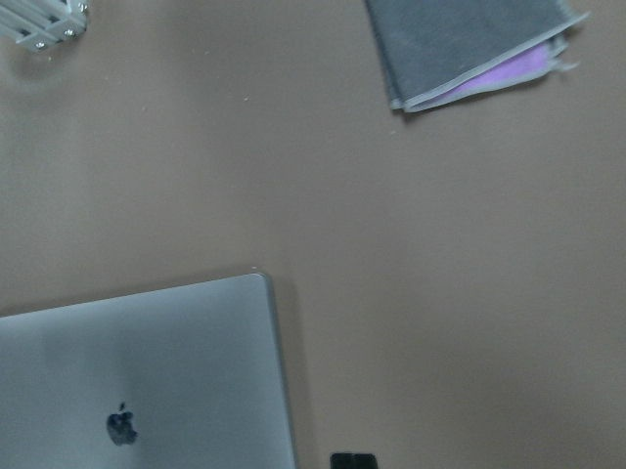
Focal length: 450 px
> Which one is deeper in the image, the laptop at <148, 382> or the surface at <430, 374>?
The laptop at <148, 382>
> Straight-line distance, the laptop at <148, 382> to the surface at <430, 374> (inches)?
9.2 in
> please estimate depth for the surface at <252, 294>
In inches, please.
14.3 in
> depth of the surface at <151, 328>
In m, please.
0.386 m
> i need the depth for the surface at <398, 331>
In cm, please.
34.0 cm
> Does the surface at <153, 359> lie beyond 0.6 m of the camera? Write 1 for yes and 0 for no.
0
